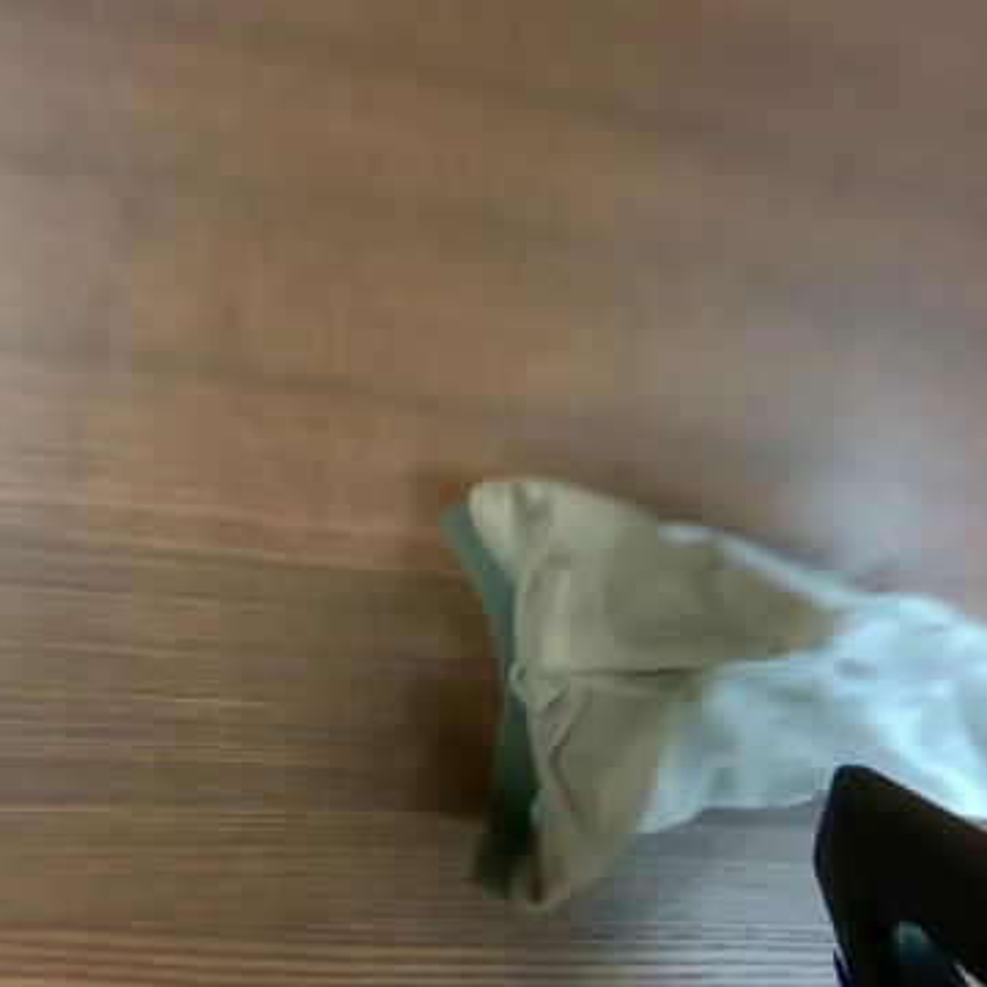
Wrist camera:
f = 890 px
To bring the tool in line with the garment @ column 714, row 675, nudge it right.
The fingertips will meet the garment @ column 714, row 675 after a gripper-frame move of 11.2 cm to the right, 12.2 cm down and 18.3 cm forward.
